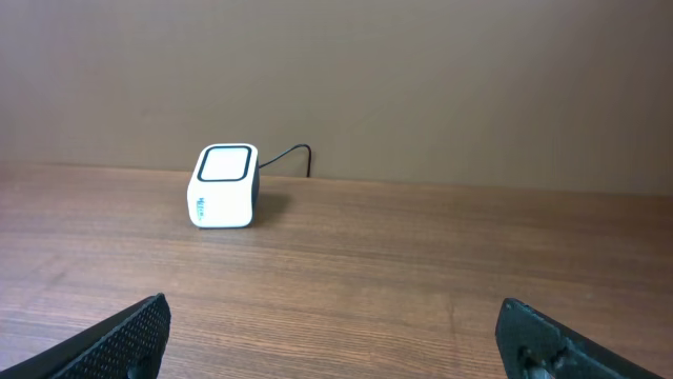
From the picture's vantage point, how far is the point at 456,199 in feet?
1.86

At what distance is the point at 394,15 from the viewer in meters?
0.51

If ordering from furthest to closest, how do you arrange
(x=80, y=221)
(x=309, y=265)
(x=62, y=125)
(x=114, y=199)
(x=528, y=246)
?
(x=62, y=125), (x=114, y=199), (x=80, y=221), (x=528, y=246), (x=309, y=265)

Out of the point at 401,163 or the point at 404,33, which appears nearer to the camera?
the point at 404,33

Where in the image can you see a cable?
(309, 159)

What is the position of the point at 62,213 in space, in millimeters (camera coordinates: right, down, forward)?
(-424, 39, 529)

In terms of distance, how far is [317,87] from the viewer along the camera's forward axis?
57.6 centimetres

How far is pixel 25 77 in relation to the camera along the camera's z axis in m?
0.64

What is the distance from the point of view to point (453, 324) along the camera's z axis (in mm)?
327

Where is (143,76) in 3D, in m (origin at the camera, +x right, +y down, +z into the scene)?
(-0.341, -0.202, 0.609)

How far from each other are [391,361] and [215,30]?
1.789 ft

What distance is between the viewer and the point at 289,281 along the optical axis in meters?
0.38

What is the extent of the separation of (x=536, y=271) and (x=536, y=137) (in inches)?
10.36

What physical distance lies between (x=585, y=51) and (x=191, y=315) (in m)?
0.63

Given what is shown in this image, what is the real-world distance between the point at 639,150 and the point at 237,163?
64.3cm

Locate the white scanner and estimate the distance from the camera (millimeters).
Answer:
(224, 186), 469 millimeters

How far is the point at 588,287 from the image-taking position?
374mm

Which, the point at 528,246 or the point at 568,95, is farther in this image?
the point at 568,95

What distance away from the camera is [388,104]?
1.878ft
